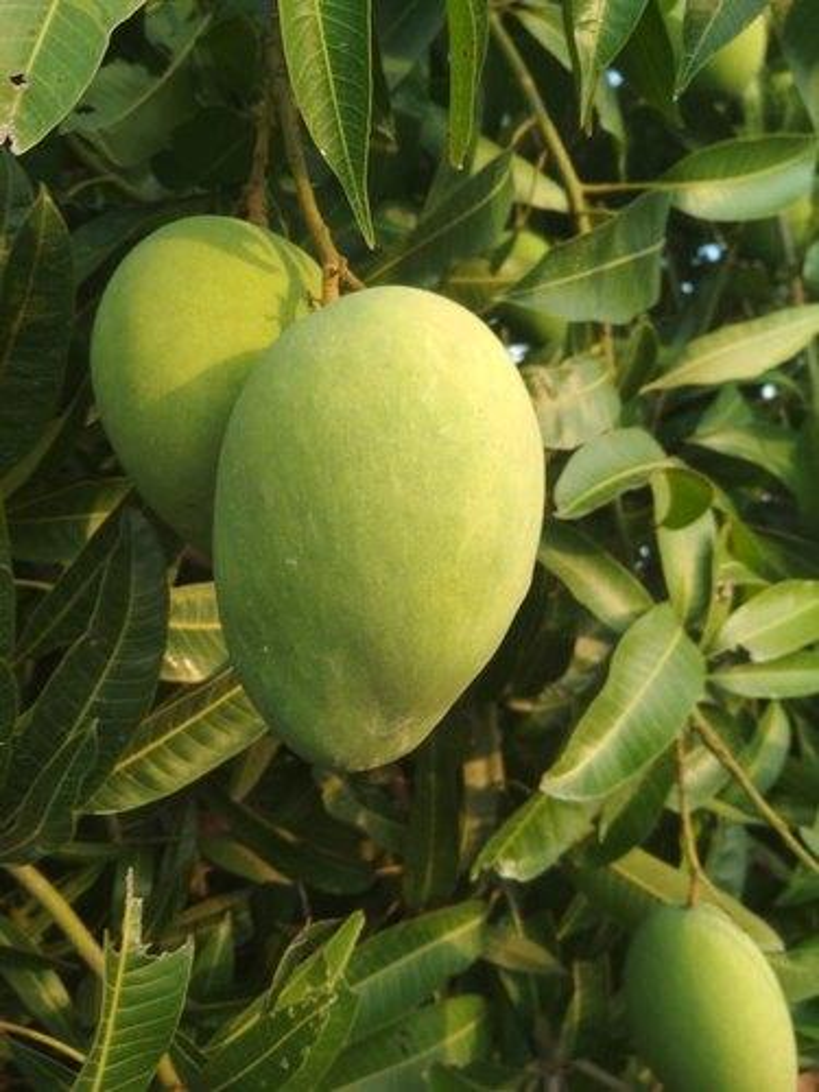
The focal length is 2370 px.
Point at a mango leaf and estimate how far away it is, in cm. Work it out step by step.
Location: (662, 889)
Edges: (575, 870), (780, 938)
Size in the image = sqrt((780 - 575)^2 + (938 - 870)^2) = 216 px
Actual size ≈ 7.7 cm
Depth = focal length * actual size / size in the image = 2370 * 7.7 / 216 = 84.5 cm
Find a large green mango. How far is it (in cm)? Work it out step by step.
Location: (376, 523)
Edges: (333, 763), (411, 291)
Size in the image = sqrt((411 - 333)^2 + (763 - 291)^2) = 478 px
Actual size ≈ 11.6 cm
Depth = focal length * actual size / size in the image = 2370 * 11.6 / 478 = 57.5 cm
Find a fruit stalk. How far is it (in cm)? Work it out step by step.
Location: (302, 177)
Edges: (274, 14), (337, 298)
Size in the image = sqrt((337 - 274)^2 + (298 - 14)^2) = 291 px
Actual size ≈ 7.9 cm
Depth = focal length * actual size / size in the image = 2370 * 7.9 / 291 = 64.3 cm
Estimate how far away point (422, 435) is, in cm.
57.4
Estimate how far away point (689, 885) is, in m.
0.839
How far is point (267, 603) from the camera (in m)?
0.573
